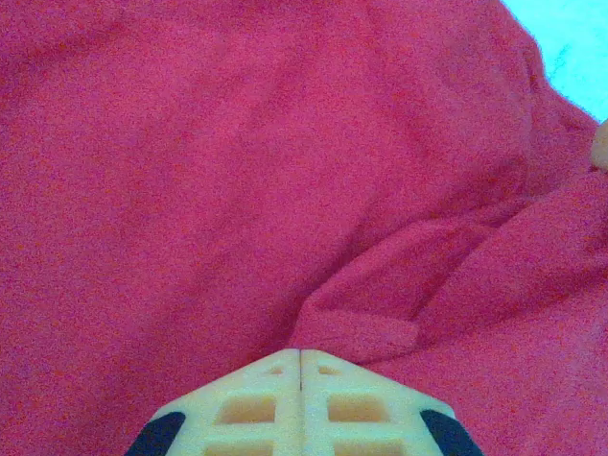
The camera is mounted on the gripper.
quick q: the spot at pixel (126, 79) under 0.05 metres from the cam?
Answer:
nope
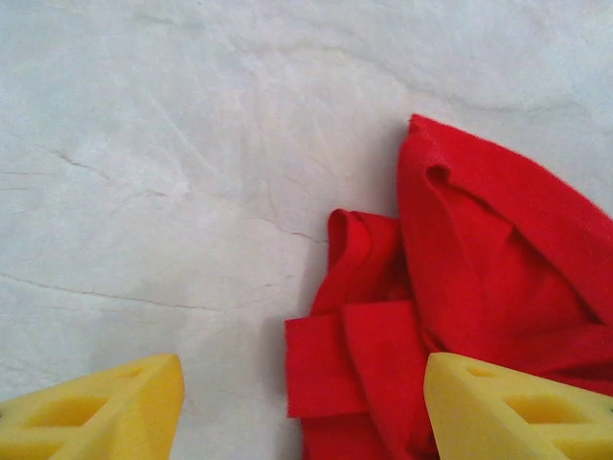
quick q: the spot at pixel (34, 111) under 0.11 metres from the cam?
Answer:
nope
